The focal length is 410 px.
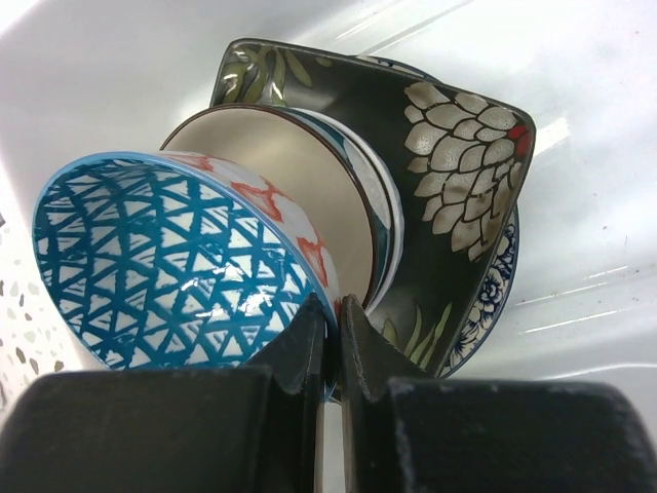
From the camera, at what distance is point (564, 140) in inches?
9.95

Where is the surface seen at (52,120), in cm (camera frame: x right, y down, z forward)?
(-16.9, -7.9, 23.8)

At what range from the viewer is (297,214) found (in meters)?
0.130

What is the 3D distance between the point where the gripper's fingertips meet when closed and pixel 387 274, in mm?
41

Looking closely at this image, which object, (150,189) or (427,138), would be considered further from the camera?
(427,138)

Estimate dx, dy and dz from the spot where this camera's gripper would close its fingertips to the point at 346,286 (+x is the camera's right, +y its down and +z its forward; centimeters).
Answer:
(0.5, -0.5, 1.3)

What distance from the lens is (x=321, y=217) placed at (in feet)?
0.523

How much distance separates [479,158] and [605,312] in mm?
143

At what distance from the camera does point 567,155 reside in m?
0.254

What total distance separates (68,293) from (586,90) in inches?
11.63

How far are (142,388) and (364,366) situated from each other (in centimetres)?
5.3

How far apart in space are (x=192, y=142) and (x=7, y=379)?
19.68 inches

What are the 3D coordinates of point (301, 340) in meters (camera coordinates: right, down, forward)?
(-0.009, 0.021, 0.097)

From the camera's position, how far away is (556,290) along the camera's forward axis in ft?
0.882

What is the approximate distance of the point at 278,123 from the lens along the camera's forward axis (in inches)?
6.20

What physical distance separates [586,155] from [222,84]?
233 millimetres

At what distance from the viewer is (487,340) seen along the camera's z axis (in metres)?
0.287

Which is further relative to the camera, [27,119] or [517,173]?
[27,119]

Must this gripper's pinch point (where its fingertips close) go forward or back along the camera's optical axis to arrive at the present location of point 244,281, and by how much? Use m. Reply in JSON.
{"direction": "forward", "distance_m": 0.030}

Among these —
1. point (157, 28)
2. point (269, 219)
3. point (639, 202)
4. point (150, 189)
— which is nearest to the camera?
point (269, 219)

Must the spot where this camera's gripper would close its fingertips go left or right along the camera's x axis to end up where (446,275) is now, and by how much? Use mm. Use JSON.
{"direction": "right", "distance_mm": 63}

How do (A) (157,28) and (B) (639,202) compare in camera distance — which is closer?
(A) (157,28)

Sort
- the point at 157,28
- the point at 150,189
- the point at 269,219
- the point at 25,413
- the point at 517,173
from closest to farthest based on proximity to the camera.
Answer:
the point at 25,413
the point at 269,219
the point at 150,189
the point at 517,173
the point at 157,28

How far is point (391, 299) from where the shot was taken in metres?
0.249

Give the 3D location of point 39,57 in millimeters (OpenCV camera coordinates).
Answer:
(-158, -104, 212)

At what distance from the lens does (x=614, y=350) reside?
26.5cm

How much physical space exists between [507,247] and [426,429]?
20.5cm
